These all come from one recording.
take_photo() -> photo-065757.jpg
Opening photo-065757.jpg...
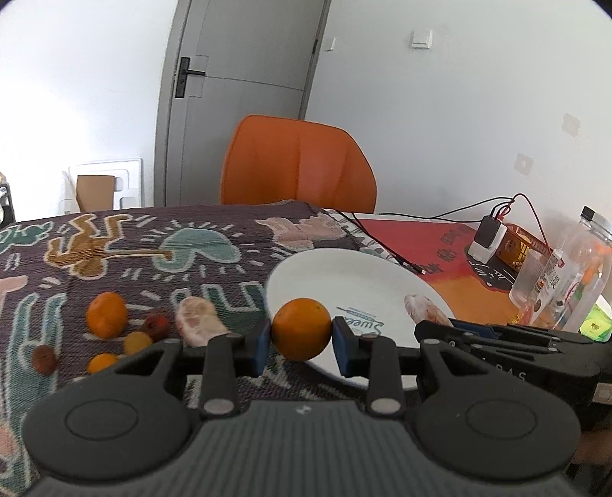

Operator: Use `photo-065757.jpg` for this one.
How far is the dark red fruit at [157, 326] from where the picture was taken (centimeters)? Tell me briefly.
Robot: I'd say 21.6 cm.
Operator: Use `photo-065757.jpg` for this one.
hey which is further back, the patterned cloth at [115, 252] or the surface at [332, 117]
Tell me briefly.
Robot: My answer is the surface at [332, 117].
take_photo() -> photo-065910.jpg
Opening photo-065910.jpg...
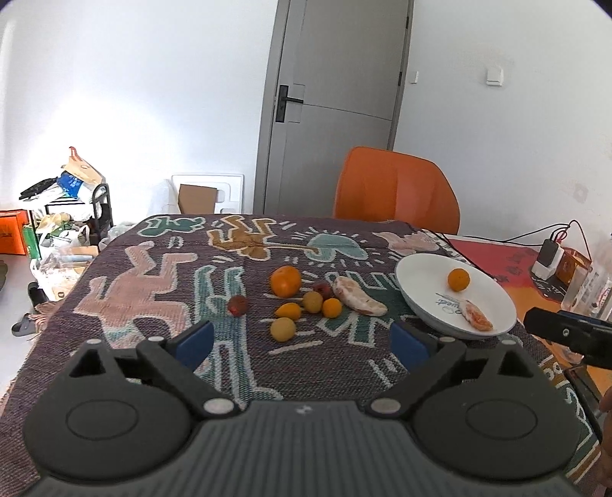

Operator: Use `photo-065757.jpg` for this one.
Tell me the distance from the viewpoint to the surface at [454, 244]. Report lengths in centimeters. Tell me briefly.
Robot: Estimated at 60.3 cm.
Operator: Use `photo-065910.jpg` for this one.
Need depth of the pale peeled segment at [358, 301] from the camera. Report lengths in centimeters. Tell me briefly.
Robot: Depth: 35.7 cm.
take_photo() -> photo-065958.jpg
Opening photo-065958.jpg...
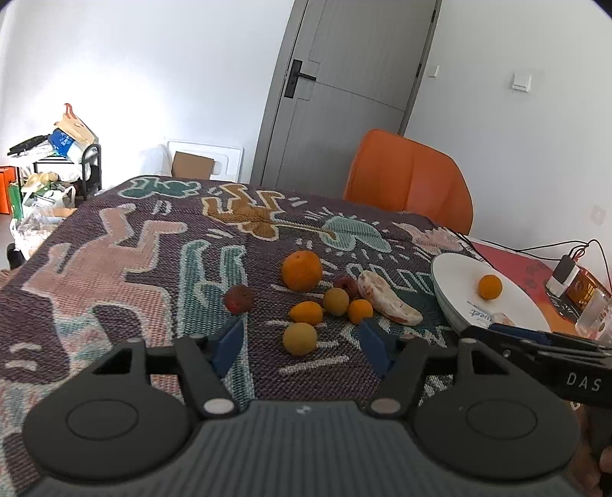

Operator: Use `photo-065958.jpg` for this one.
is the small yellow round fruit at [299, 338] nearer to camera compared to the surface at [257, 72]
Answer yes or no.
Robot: yes
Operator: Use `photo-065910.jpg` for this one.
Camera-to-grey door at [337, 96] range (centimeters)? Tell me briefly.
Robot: Its depth is about 156.3 cm.
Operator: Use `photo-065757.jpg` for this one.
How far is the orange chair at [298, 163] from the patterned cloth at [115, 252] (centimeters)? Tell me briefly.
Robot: They're about 60.6 cm apart.
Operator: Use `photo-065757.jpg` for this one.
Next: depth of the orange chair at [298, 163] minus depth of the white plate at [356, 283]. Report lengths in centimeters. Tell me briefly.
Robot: By about 45.8 cm.
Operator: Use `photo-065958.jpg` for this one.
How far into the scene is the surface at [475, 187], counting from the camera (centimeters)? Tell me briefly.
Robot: I'd estimate 108.8 cm.
